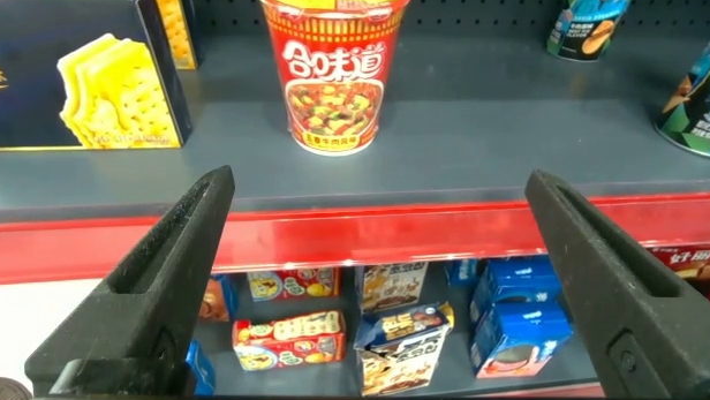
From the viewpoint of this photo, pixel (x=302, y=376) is 54 centimetres away.
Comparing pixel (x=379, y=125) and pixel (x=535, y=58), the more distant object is pixel (x=535, y=58).
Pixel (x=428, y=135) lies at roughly 30 centimetres from the camera.
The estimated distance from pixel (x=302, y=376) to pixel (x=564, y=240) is 51 centimetres.
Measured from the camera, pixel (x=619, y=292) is 8 centimetres away.
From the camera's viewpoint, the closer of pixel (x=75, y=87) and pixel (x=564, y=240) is pixel (x=564, y=240).
